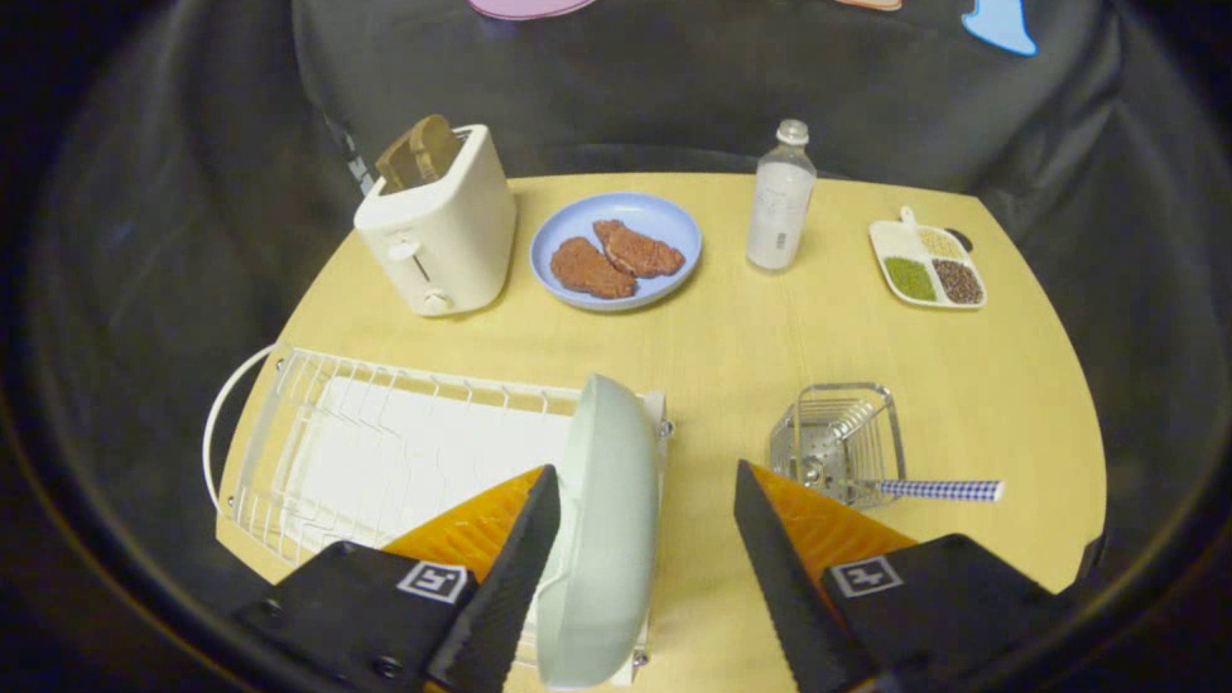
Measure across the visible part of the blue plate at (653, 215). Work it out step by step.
Physical size ≈ 20.8 cm
Opposite edges: (534, 272), (699, 230)
Size in pixels = sqrt((699 - 534)^2 + (272 - 230)^2) = 170 px
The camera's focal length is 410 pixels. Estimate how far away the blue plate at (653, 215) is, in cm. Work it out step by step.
Distance from the camera = focal length * physical size / size in pixels = 410 * 20.8 / 170 = 50.2 cm
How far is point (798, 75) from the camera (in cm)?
53.8
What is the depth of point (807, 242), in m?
0.507
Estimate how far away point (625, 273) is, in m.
0.468
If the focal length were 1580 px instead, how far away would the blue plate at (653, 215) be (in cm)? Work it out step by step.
Distance from the camera = focal length * physical size / size in pixels = 1580 * 20.8 / 170 = 193.3 cm
